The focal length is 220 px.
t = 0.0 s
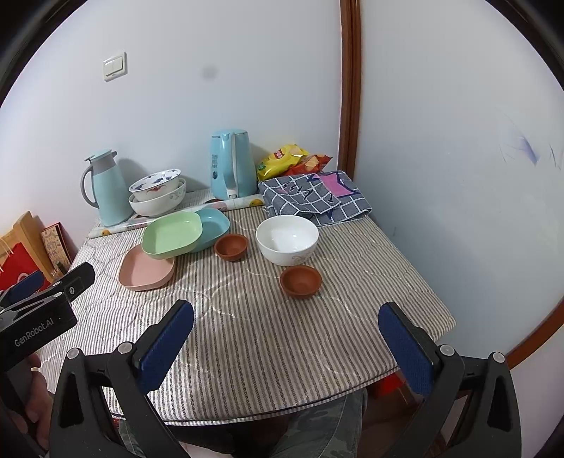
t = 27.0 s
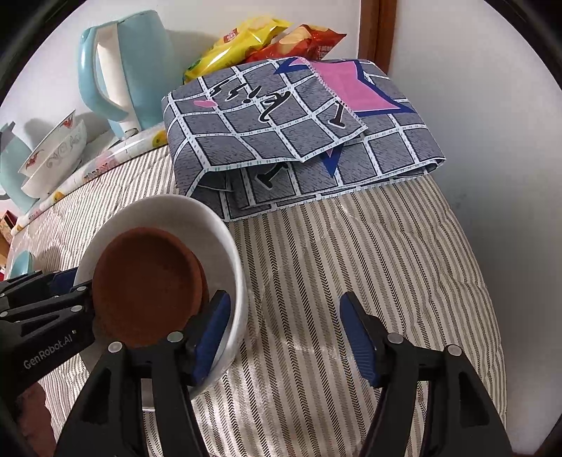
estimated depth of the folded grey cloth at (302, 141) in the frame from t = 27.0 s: 175 millimetres
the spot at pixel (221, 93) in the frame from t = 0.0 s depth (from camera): 563 millimetres
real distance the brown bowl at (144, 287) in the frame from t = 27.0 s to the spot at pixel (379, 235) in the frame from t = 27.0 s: 173 millimetres
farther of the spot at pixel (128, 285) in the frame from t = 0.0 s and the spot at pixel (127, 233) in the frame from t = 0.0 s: The spot at pixel (127, 233) in the frame from t = 0.0 s
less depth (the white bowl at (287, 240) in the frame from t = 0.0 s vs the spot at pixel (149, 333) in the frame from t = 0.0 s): The spot at pixel (149, 333) in the frame from t = 0.0 s
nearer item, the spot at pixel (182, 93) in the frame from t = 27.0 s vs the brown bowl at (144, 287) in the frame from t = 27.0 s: The brown bowl at (144, 287) in the frame from t = 27.0 s
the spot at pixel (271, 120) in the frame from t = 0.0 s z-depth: 666 millimetres
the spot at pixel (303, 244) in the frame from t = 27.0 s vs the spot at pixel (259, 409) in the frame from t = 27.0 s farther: The spot at pixel (303, 244) in the frame from t = 27.0 s
